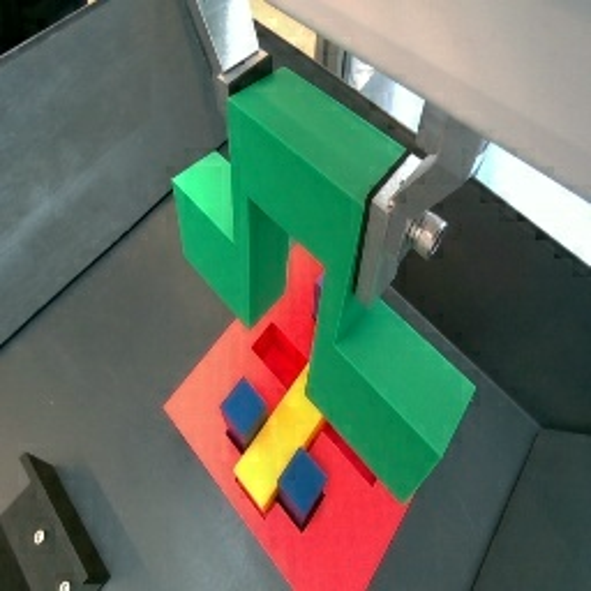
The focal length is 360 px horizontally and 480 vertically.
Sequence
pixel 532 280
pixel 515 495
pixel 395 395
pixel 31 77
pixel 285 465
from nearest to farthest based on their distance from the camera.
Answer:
1. pixel 395 395
2. pixel 285 465
3. pixel 532 280
4. pixel 515 495
5. pixel 31 77

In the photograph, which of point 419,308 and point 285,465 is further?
point 419,308

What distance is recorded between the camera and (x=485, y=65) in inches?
2.47

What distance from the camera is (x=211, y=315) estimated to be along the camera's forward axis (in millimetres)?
476

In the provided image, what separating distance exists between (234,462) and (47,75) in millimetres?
444

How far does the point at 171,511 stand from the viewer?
0.385 m

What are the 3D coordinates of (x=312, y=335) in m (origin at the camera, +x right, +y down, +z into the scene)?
(0.027, 0.034, 0.405)

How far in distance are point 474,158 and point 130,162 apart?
0.527m

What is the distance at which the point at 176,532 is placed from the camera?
14.86 inches

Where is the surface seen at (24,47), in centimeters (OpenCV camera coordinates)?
(-33.6, -23.6, 45.3)

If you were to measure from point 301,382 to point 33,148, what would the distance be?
413 mm

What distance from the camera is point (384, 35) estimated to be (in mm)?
73

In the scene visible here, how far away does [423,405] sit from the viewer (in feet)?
0.454

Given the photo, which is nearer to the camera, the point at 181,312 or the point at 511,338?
the point at 511,338

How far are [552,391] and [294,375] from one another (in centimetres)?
28.8

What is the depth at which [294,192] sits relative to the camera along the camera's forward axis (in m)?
0.126

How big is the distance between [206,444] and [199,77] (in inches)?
16.88

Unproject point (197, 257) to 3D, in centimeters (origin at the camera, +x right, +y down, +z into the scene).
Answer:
(-5.3, -1.6, 20.9)

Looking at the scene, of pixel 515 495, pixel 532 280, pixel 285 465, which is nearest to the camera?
pixel 285 465

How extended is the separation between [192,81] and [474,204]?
1.415 ft

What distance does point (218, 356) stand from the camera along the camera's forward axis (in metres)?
0.396

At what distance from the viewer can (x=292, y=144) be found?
0.393ft

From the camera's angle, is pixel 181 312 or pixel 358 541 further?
pixel 181 312
